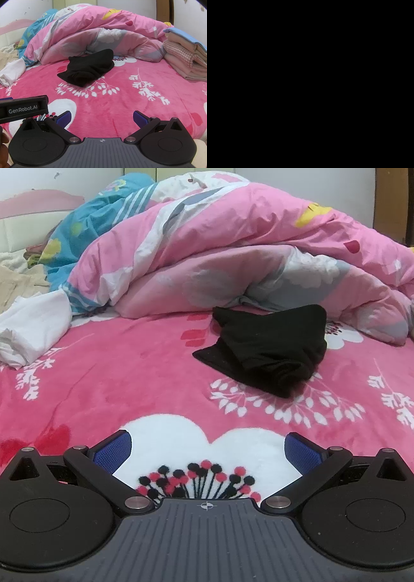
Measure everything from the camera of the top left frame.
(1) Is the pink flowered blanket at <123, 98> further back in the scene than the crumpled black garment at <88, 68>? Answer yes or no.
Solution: no
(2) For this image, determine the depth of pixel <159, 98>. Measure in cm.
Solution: 23.3 centimeters
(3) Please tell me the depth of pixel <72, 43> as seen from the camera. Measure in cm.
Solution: 46.9 centimeters
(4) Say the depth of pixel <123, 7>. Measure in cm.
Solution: 185.6 centimeters
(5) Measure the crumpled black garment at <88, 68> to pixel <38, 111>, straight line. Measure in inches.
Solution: 9.1 inches
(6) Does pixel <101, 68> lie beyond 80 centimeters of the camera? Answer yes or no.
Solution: no
